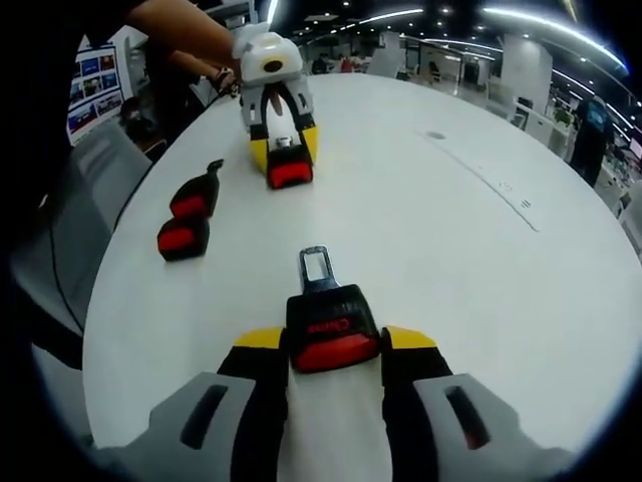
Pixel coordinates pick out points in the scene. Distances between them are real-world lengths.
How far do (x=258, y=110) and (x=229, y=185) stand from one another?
10.9 centimetres

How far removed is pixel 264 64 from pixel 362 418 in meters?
0.329

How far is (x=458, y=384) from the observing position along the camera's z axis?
0.050 metres

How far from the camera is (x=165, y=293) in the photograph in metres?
0.154

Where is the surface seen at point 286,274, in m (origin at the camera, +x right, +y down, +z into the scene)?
(-0.033, 0.029, 0.165)

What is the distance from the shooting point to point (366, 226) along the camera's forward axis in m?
0.195

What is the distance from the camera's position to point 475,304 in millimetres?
131

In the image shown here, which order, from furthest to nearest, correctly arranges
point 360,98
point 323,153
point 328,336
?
1. point 360,98
2. point 323,153
3. point 328,336

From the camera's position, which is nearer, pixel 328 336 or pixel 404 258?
pixel 328 336

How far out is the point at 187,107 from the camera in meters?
0.809

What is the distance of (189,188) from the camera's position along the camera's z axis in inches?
8.03

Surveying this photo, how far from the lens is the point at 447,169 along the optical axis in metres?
0.267

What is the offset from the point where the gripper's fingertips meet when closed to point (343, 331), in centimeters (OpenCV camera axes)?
(0.4, -1.3, -2.2)

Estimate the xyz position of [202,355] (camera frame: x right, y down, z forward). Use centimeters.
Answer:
(-9.1, 8.6, 11.8)

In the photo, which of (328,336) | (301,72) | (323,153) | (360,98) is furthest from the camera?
(360,98)

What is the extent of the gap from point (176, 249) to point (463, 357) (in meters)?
0.253

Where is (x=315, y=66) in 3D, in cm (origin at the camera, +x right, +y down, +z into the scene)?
(-27.9, -402.2, 378.1)

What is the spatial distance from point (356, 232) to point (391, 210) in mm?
49

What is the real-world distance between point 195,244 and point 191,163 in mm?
293

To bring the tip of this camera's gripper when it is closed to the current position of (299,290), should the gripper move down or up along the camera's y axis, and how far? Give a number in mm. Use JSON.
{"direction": "up", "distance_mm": 23}

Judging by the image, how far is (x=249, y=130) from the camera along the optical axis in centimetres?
23.6

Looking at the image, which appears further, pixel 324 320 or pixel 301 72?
pixel 301 72

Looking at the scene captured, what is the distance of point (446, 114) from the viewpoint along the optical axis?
48.2 centimetres

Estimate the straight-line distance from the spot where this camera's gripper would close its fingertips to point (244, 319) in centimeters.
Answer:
6.6

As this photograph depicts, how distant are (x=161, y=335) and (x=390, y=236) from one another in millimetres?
224

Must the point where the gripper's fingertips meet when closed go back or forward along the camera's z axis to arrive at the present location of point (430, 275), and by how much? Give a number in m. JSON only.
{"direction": "forward", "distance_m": 0.028}

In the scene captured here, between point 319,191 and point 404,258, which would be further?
point 319,191
